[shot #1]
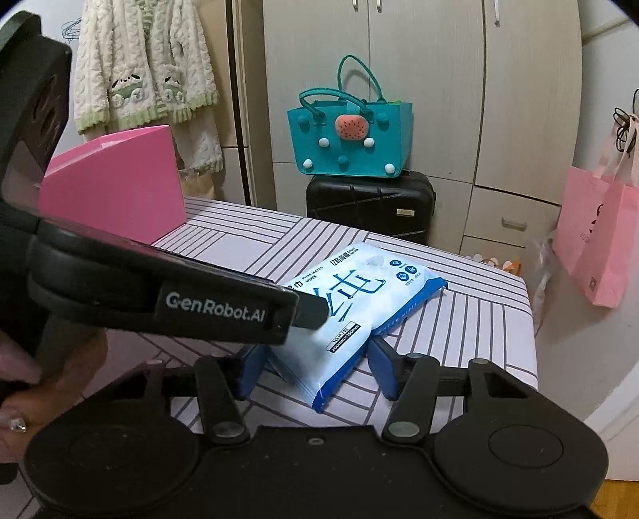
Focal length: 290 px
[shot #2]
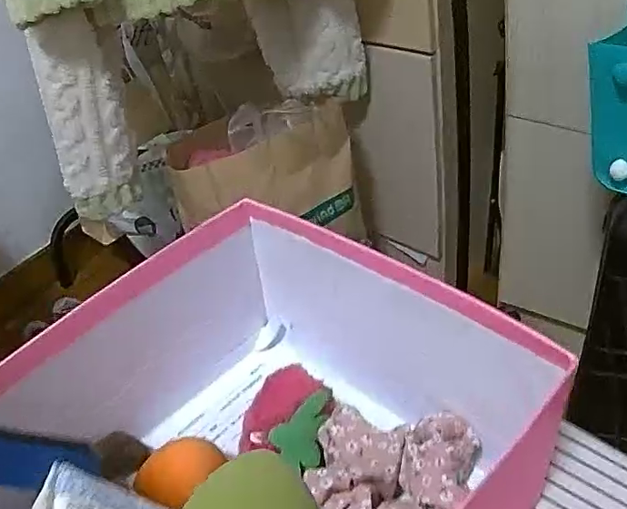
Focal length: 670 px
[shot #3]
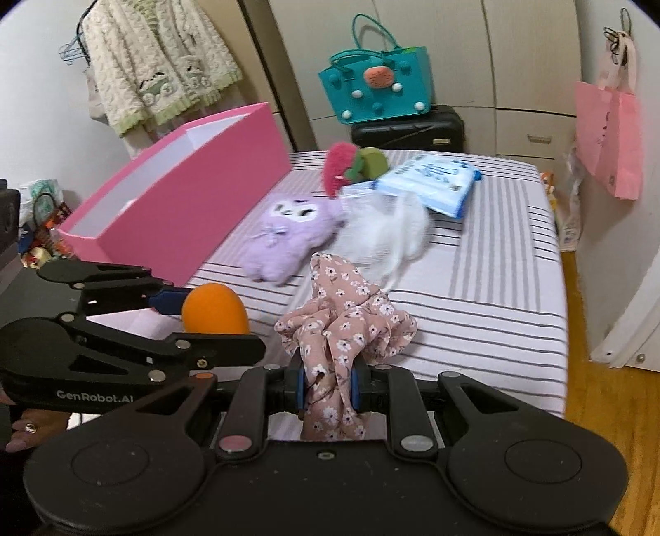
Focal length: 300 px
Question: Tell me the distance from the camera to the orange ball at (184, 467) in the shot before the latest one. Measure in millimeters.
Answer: 323 millimetres

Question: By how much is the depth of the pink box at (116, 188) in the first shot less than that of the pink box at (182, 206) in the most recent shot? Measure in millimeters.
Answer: 72 millimetres

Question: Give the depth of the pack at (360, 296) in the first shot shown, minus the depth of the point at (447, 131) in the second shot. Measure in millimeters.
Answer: -1099 millimetres

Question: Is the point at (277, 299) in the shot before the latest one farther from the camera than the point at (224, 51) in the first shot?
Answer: no

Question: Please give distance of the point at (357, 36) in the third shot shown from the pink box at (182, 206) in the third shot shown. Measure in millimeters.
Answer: 928 millimetres

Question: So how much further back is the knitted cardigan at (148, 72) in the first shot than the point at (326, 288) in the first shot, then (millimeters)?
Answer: 537 millimetres

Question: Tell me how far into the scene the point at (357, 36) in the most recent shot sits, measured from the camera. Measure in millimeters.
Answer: 772 millimetres

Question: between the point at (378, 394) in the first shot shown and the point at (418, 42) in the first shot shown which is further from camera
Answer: the point at (418, 42) in the first shot shown

